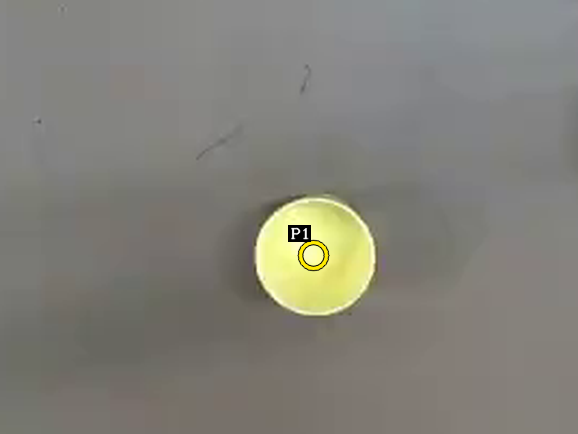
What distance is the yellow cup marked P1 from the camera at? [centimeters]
It's roughly 59.5 cm from the lens.
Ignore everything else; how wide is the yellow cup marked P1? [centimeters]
That'd be about 8.4 cm.
